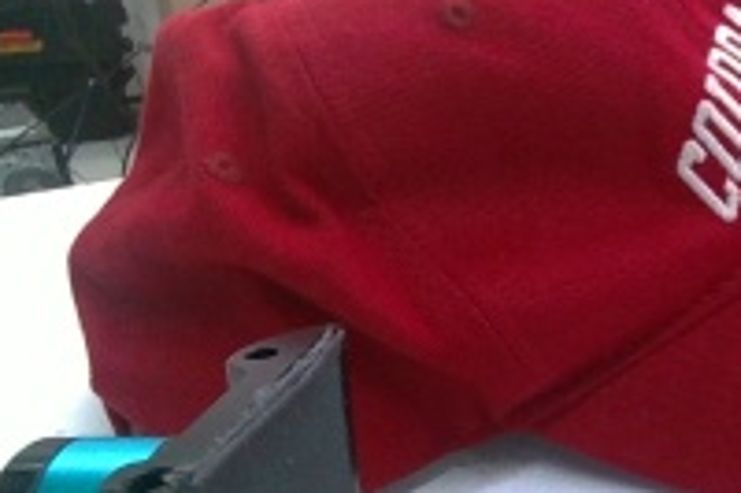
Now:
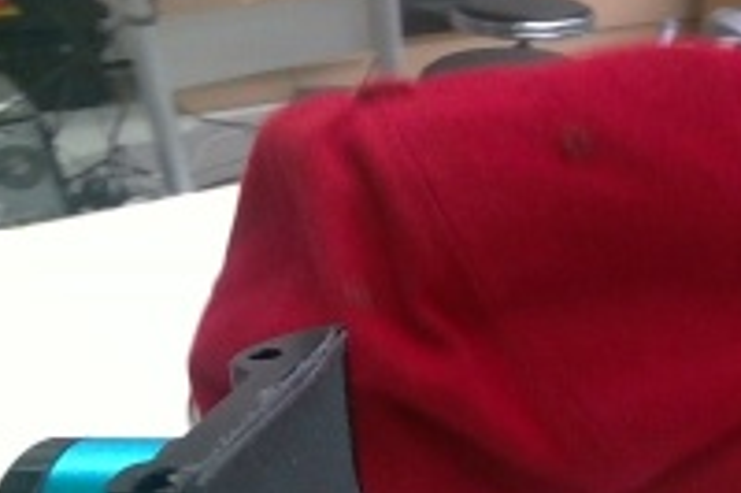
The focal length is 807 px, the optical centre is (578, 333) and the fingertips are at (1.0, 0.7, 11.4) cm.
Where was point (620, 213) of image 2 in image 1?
[506, 86]
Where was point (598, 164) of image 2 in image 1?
[481, 36]
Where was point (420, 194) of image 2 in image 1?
[292, 66]
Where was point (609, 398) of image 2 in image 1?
[501, 289]
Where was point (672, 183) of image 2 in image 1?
[563, 58]
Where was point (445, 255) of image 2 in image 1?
[315, 125]
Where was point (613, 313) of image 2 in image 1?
[502, 196]
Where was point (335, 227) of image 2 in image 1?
[206, 103]
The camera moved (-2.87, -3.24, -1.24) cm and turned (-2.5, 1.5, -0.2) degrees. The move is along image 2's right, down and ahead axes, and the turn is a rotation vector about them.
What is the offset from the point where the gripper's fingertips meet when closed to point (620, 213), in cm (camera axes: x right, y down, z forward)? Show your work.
Match in image 1: (506, 86)
Lens distortion: small
Without the rotation = (506, 86) rotated by (2.5, -1.5, 0.2) degrees = (484, 46)
Parallax in y = 46 - 213 = -167 px
Pixels from centre = 46 - 333 = -287 px
Depth = (focal length * move down - pixels from centre * move ahead) / parallax = (807 * (-3.24) - (-287) * (-1.24)) / (-167) = (-2614.68 - 355.88) / (-167) = -2970.56 / (-167) = 17.8 cm
Right of the camera = (x - centre x) * depth / focal length = (620 - 578) * 17.8 / 807 = 0.9 cm
Down from the camera = (y - centre y) * depth / focal length = (213 - 333) * 17.8 / 807 = -2.6 cm
Offset = (right, down, depth) - fingertips = (0.9, -2.6, 17.8) - (1.0, 0.7, 11.4) = (-0.1, -3.3, 6.4) cm
If I closed now, would that point be between the fingertips? no
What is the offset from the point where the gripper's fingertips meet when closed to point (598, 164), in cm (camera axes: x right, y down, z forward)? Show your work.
Match in image 1: (481, 36)
Lens distortion: small
Without the rotation = (481, 36) rotated by (2.5, -1.5, 0.2) degrees = (459, -6)
Parallax in y = -6 - 164 = -170 px
Pixels from centre = -6 - 333 = -339 px
Depth = (focal length * move down - pixels from centre * move ahead) / parallax = (807 * (-3.24) - (-339) * (-1.24)) / (-170) = (-2614.68 - 420.36) / (-170) = -3035.04 / (-170) = 17.9 cm
Right of the camera = (x - centre x) * depth / focal length = (598 - 578) * 17.9 / 807 = 0.4 cm
Down from the camera = (y - centre y) * depth / focal length = (164 - 333) * 17.9 / 807 = -3.7 cm
Offset = (right, down, depth) - fingertips = (0.4, -3.7, 17.9) - (1.0, 0.7, 11.4) = (-0.6, -4.4, 6.5) cm
If I closed now, would that point be between the fingertips? no
